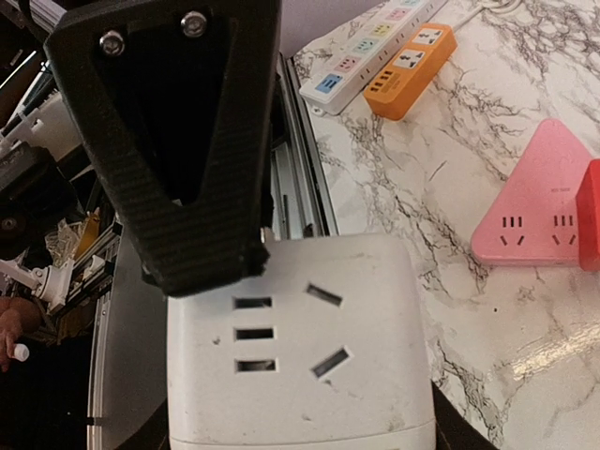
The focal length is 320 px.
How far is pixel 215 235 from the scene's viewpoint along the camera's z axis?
5.4 centimetres

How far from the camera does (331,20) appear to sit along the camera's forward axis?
22.31 inches

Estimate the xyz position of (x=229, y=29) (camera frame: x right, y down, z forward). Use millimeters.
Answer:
(-15, -46, 67)

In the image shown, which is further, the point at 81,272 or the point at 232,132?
the point at 81,272

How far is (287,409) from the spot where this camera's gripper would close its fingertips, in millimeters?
45

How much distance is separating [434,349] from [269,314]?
22.4cm

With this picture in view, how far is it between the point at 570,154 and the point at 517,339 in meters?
0.15

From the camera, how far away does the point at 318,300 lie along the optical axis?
0.06 metres

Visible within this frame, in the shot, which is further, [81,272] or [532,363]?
[81,272]

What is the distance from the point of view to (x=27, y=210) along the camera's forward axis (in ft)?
0.35

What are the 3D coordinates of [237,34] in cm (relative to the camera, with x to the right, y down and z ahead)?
(-1.3, -4.3, 6.5)

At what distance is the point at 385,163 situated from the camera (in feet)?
1.12

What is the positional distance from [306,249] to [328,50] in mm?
557

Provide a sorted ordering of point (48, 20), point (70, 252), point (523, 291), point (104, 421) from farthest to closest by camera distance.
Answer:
point (70, 252) > point (48, 20) > point (104, 421) > point (523, 291)

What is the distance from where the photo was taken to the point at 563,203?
0.591 ft

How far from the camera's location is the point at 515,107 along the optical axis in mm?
270

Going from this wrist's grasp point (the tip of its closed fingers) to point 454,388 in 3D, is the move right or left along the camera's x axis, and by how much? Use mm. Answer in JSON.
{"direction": "right", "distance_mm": 124}

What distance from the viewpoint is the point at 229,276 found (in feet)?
0.17

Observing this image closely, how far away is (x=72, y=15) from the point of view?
2.37 inches

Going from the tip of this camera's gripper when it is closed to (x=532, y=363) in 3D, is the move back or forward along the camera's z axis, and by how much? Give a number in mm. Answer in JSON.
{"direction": "forward", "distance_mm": 85}

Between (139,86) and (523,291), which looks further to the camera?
(523,291)

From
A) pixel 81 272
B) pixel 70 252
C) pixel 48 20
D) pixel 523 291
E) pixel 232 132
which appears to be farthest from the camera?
pixel 70 252

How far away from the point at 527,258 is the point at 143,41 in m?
0.25

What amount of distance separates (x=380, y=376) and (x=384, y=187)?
0.968 ft

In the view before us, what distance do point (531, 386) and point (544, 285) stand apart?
79mm

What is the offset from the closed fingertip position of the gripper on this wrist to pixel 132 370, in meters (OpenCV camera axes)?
(-0.267, 0.194, 0.363)

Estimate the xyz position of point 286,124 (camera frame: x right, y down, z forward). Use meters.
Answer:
(-0.009, -0.152, 0.484)
